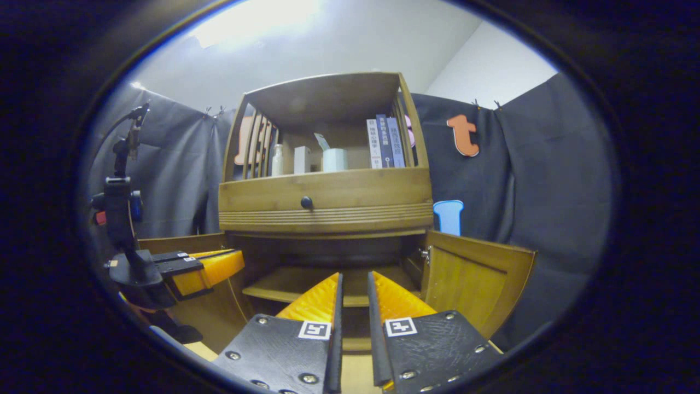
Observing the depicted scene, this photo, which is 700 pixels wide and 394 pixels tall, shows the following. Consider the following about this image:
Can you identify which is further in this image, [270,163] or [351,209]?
[270,163]

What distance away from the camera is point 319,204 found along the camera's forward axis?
14.21 inches

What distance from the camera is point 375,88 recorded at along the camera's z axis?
0.550 m

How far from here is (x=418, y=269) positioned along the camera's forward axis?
43.5cm

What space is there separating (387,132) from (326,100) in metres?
0.305

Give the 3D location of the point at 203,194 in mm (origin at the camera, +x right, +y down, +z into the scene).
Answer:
(-714, -36, 627)

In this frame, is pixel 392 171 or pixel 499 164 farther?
pixel 499 164

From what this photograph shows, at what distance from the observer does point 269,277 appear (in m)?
0.533

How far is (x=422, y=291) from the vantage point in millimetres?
373

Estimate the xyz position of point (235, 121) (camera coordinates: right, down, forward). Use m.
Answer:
(-0.401, -0.313, 0.453)

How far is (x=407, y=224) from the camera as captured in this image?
34.6cm

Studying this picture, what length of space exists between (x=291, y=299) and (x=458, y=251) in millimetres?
446

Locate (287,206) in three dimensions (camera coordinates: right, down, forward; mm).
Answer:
(-136, 12, 363)

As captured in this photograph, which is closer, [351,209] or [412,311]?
[412,311]

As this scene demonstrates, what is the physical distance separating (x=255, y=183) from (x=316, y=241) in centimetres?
39.9

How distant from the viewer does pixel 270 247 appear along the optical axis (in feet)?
2.032

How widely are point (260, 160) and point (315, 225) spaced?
459 mm

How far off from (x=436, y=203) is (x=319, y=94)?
731 mm

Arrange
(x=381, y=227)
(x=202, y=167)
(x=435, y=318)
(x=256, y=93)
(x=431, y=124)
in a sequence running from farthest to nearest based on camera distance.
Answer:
(x=431, y=124) > (x=202, y=167) > (x=256, y=93) > (x=381, y=227) > (x=435, y=318)

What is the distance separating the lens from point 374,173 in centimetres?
36.8

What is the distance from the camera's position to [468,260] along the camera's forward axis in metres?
0.210

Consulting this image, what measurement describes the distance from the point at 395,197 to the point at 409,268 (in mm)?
324

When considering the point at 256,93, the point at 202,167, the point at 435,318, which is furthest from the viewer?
the point at 202,167
